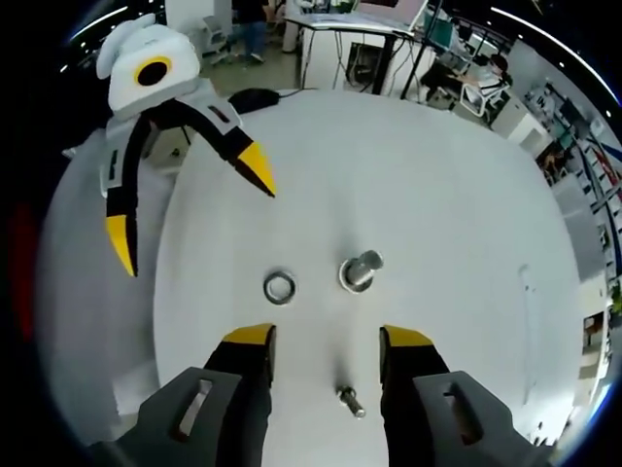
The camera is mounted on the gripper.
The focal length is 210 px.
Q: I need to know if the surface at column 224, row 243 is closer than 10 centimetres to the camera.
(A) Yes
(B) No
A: B
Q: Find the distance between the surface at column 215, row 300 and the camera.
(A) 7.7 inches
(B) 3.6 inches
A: A
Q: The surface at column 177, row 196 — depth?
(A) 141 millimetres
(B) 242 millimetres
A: B
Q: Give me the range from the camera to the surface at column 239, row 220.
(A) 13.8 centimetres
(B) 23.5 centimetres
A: B
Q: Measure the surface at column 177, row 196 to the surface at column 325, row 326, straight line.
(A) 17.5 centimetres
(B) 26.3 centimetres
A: B
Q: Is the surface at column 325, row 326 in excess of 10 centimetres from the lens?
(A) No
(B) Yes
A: B
